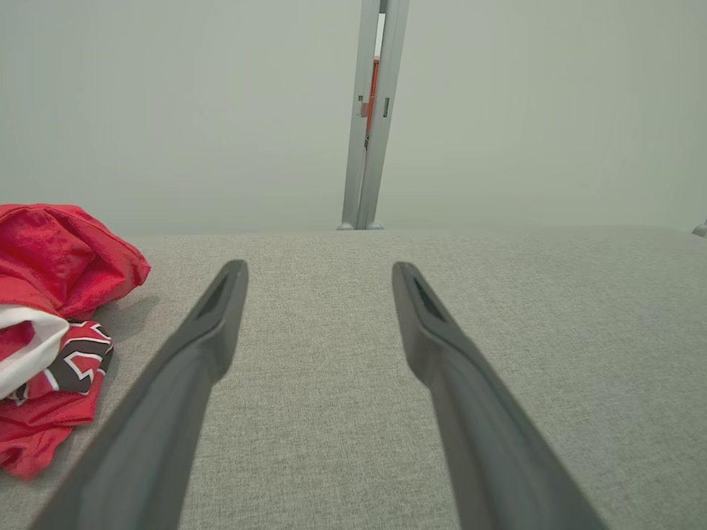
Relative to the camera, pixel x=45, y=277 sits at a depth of 20.2 centimetres.
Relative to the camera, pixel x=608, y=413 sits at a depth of 26.5 centimetres.
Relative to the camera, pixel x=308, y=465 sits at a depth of 20.4 centimetres.
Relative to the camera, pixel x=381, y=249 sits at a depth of 43.1 centimetres.
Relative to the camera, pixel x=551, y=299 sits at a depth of 37.3 centimetres.
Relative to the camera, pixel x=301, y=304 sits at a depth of 31.8 centimetres.
